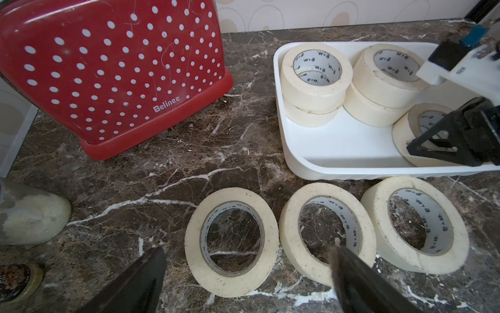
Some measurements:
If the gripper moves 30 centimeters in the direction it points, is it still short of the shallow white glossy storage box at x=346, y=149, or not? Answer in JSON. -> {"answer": false}
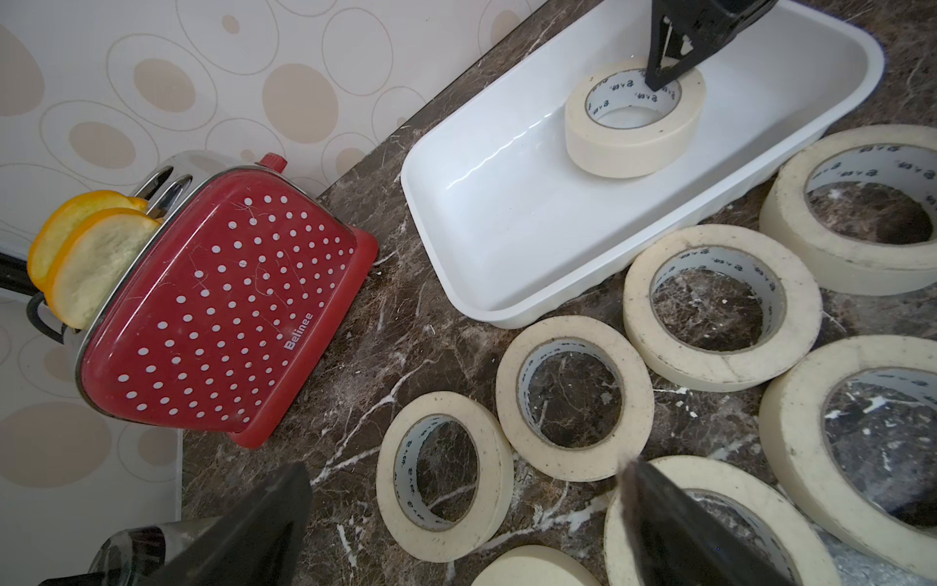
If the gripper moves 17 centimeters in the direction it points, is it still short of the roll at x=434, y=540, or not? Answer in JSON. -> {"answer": false}
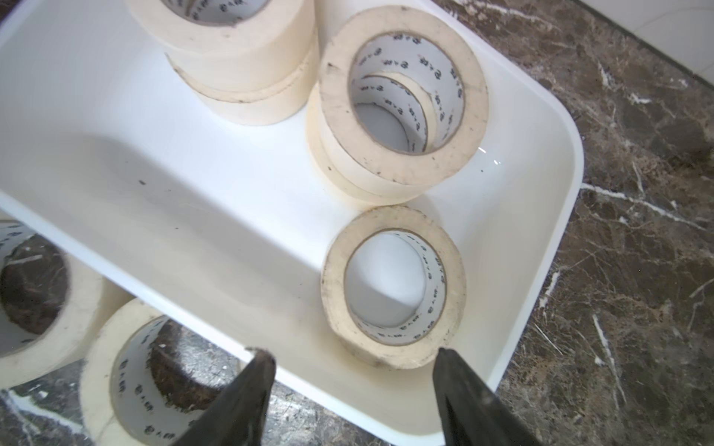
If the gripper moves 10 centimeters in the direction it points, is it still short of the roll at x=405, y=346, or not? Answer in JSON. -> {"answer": false}
